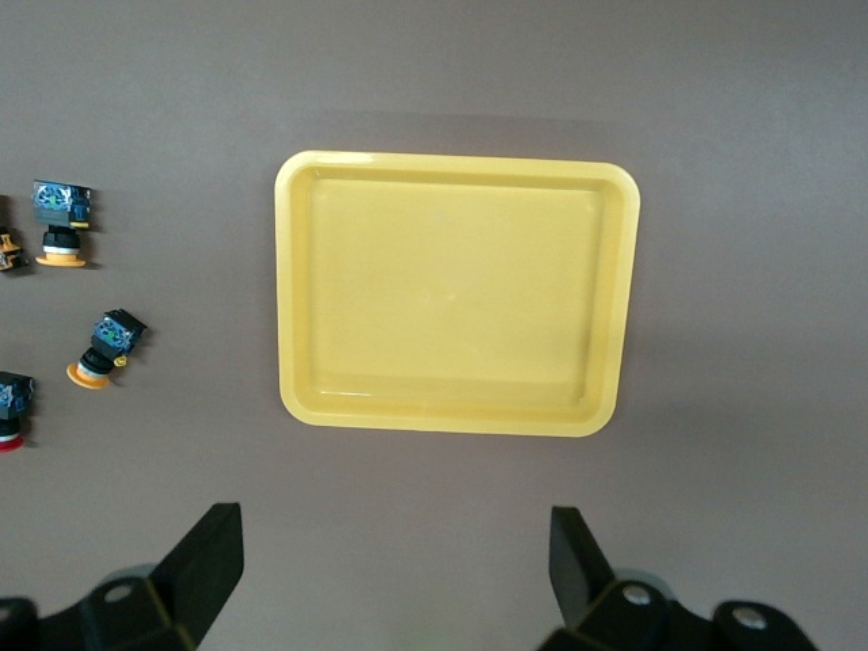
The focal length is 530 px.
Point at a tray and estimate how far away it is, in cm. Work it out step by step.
Pixel: (453, 288)
Edge pixels: (277, 286), (626, 300)
Span in pixels = √((626 − 277)² + (300 − 286)²) = 349 px
True span ≈ 33.5 cm
Depth = focal length × true span / span in pixels = 530 × 33.5 / 349 = 50.9 cm
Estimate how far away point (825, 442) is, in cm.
55.1
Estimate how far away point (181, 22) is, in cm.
47.2
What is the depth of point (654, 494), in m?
0.568
